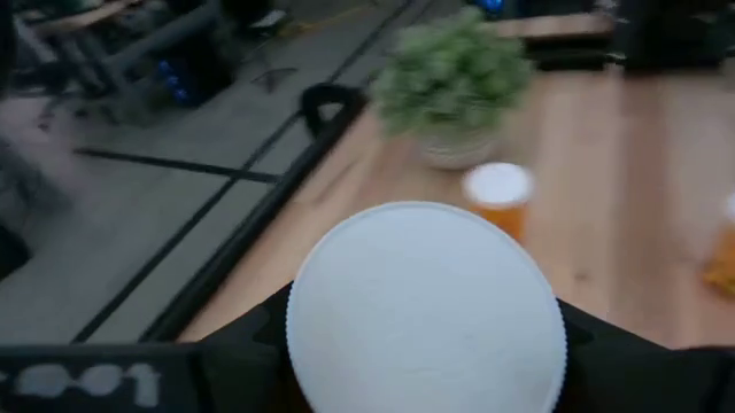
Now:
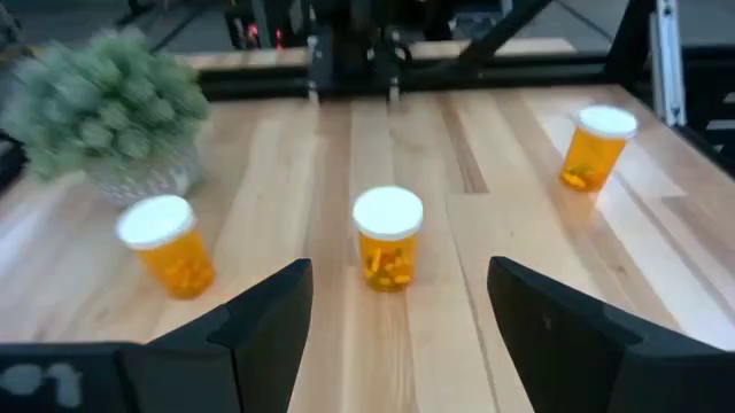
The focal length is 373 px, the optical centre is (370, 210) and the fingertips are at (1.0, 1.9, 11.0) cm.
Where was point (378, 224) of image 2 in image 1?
out of view
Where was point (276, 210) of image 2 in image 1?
[581, 189]
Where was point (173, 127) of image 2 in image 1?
[504, 99]
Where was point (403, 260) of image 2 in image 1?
out of view
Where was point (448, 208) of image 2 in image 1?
out of view
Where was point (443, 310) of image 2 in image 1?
out of view
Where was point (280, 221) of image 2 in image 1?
[587, 202]
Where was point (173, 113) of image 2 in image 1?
[508, 86]
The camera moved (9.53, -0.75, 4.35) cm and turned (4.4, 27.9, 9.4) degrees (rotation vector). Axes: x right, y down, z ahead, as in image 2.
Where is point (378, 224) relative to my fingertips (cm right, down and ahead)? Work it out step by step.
In image 1: out of view, so can't triangulate
Depth by eye ≈ 23.3 cm
Right of the camera = (x − centre x) × depth / focal length = (378 − 370) × 23.3 / 373 = 0.5 cm
Down from the camera = (y − centre y) × depth / focal length = (224 − 210) × 23.3 / 373 = 0.9 cm
Offset = (right, down, depth) − fingertips = (0.5, 0.9, 23.3) − (1.0, 1.9, 11.0) = (-0.5, -1.0, 12.3) cm
Between the fingers? no
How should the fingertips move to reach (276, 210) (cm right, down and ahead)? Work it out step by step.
In image 1: (581, 189)
Lens distortion: small
Without the rotation = (581, 189) rotated by (-4.4, -27.9, -9.4) degrees = (378, 203)
Disparity in x = 378 − 276 = 102 px
Pixels from centre = 378 − 370 = 8 px
Depth = (focal length × move right − pixels from centre × move ahead) / disparity = (373 × 9.53 − 8 × 4.35) / 102 = (3554.69 − 34.8) / 102 = 3519.89 / 102 = 34.5 cm
Right of the camera = (x − centre x) × depth / focal length = (276 − 370) × 34.5 / 373 = -8.7 cm
Down from the camera = (y − centre y) × depth / focal length = (210 − 210) × 34.5 / 373 = 0.0 cm
Offset = (right, down, depth) − fingertips = (-8.7, 0.0, 34.5) − (1.0, 1.9, 11.0) = (-9.7, -1.9, 23.5) cm
Between the fingers? no
